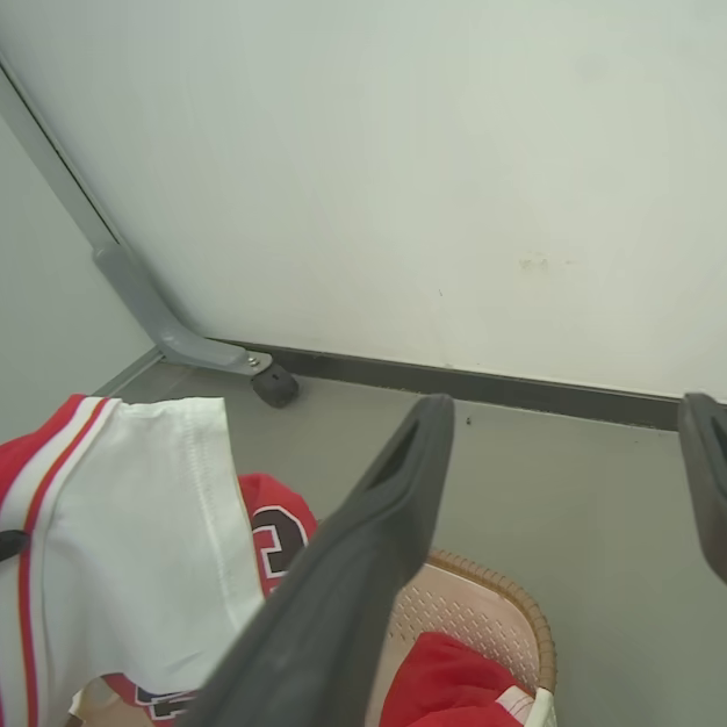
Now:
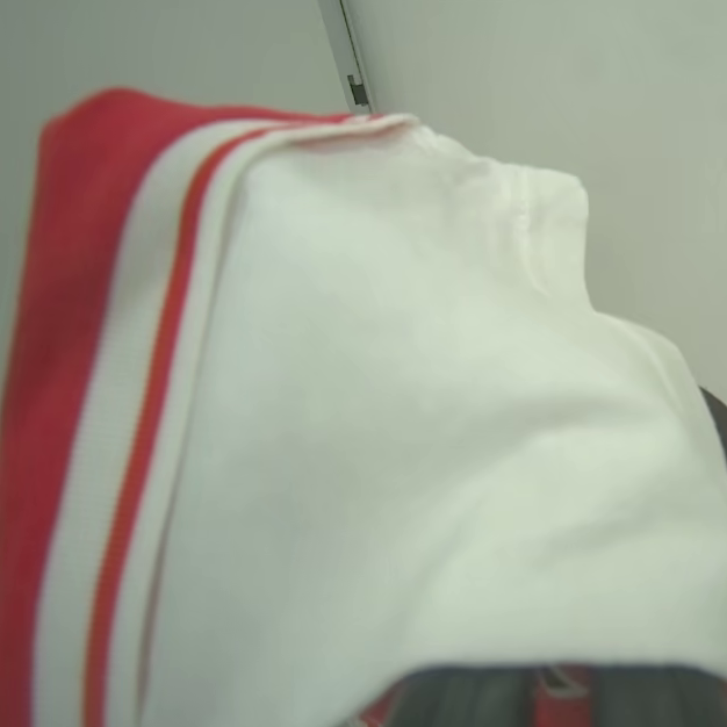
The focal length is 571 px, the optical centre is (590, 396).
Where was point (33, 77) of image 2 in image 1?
out of view
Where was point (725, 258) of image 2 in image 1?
[395, 138]
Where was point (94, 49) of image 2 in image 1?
out of view
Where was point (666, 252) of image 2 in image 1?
[342, 146]
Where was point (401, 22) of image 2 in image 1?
out of view
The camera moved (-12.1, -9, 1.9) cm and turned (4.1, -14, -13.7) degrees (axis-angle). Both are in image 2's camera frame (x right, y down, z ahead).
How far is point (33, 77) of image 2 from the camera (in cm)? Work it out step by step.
Match in image 1: out of view, so can't triangulate
Estimated depth ≈ 48.1 cm
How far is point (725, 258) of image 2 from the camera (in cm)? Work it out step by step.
Match in image 1: (395, 138)
Lens distortion: small
With the camera's turn undone = (395, 138) rotated by (-4.1, 14, 13.7) degrees = (600, 174)
Disparity in x = 600 - 725 = -125 px
Pixels from centre = 600 - 590 = 10 px
Depth = (focal length * move right - pixels from centre * move ahead) / disparity = (571 * (-12.1) - 10 * 1.9) / (-125) = (-6909.1 - 19) / (-125) = -6928.1 / (-125) = 55.4 cm
